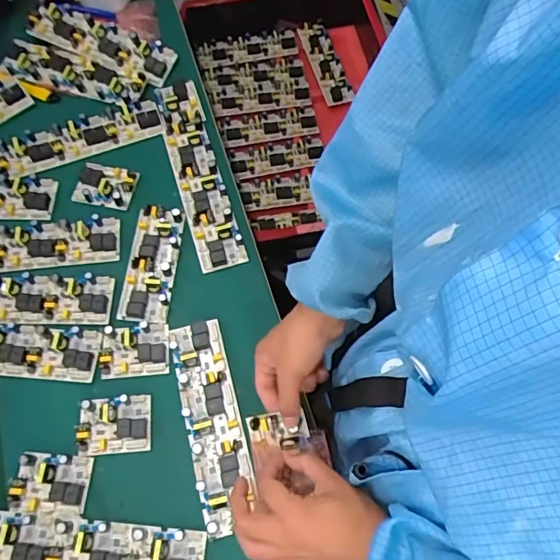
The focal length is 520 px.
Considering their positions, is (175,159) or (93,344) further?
(175,159)

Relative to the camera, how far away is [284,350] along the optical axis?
0.503 metres

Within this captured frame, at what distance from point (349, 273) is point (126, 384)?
33.3 cm

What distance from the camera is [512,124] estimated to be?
25.9 cm

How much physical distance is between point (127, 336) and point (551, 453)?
48.0cm

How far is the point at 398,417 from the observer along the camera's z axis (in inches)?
15.93

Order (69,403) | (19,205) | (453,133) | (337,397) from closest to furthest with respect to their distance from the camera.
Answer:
1. (453,133)
2. (337,397)
3. (69,403)
4. (19,205)

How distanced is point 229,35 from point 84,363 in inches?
37.00

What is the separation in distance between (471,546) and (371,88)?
33.4 centimetres

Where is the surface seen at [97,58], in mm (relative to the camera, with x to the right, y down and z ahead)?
(-297, -360, 837)

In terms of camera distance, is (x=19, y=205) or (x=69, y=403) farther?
(x=19, y=205)

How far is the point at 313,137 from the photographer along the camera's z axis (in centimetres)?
110.8

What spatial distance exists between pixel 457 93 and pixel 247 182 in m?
0.825

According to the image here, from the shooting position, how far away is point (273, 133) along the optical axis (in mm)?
1125

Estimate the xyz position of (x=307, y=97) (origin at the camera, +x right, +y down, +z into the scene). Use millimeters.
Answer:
(61, -408, 1161)

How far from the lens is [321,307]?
1.458 ft

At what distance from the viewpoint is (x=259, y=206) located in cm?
104.1

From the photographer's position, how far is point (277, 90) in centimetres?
117.0

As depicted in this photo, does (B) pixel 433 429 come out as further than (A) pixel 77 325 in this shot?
No

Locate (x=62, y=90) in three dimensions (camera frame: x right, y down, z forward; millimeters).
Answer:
(-348, -304, 825)

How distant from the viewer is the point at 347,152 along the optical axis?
46.0cm

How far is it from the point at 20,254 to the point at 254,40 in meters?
0.830

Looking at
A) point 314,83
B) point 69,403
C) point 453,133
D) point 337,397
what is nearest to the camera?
point 453,133
